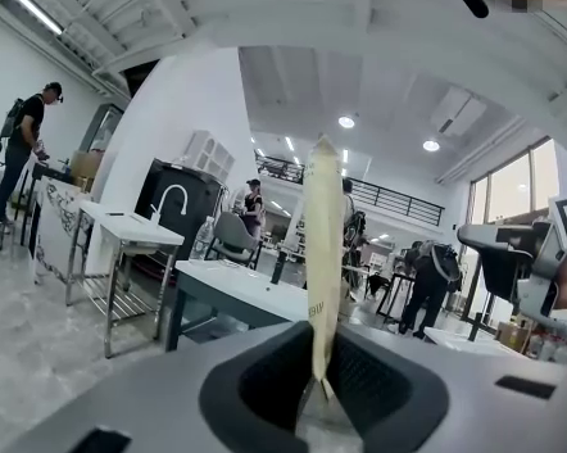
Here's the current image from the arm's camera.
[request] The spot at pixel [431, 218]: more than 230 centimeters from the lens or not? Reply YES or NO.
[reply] YES
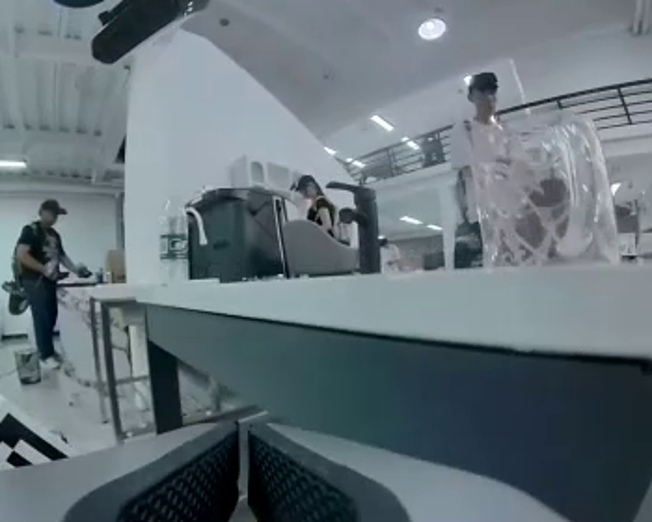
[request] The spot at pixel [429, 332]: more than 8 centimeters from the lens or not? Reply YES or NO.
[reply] YES
